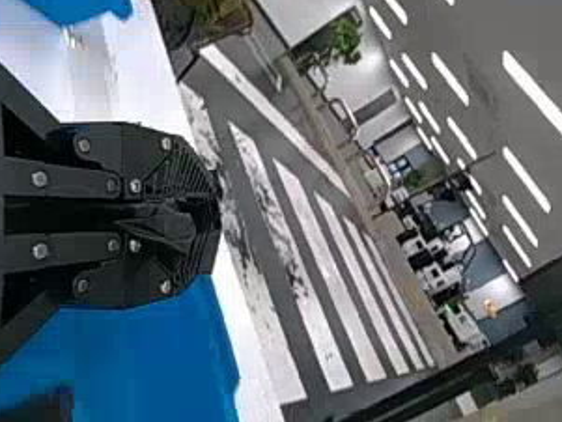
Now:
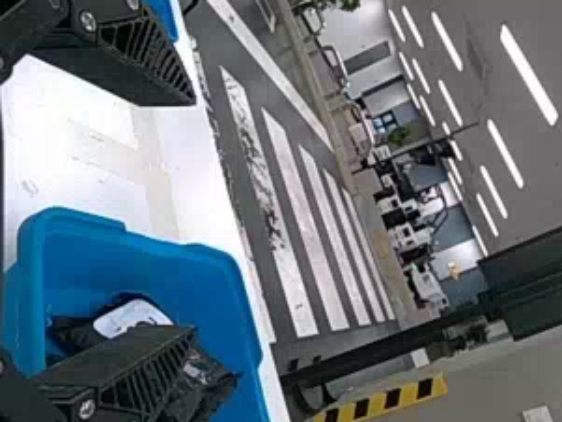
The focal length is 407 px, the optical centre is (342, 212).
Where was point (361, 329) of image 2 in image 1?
[400, 378]
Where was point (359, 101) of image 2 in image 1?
[371, 149]
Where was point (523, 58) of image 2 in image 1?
[529, 81]
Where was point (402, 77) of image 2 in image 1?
[411, 121]
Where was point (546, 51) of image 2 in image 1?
[551, 69]
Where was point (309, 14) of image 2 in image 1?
[313, 72]
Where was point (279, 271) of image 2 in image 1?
[304, 321]
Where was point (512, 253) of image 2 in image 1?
[555, 266]
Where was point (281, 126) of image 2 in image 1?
[294, 176]
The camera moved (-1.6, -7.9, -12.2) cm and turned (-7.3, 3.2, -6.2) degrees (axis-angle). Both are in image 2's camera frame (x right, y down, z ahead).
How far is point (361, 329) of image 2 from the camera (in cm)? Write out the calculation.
In image 1: (400, 378)
Lens distortion: small
Without the rotation = (400, 378) rotated by (7.3, -3.2, 6.2) degrees = (360, 323)
Disparity in y = 323 - 329 = -6 px, too small to triangulate
Estimated depth ~ 419.7 cm
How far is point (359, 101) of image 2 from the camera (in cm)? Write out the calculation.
In image 1: (371, 149)
Lens distortion: small
Without the rotation = (371, 149) rotated by (7.3, -3.2, 6.2) degrees = (358, 97)
Disparity in y = 97 - 101 = -4 px, too small to triangulate
Estimated depth ~ 804.6 cm
